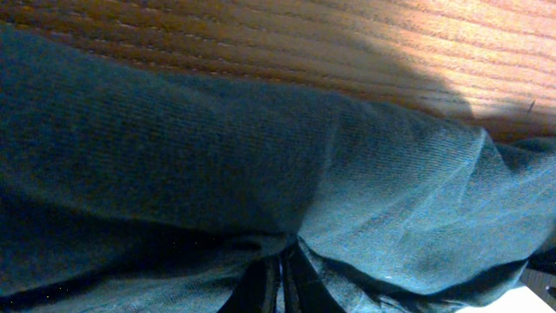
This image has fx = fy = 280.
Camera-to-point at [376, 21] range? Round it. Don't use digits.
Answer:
seven centimetres
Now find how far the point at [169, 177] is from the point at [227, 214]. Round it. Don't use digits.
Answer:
two centimetres
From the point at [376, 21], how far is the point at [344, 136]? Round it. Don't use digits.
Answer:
three centimetres
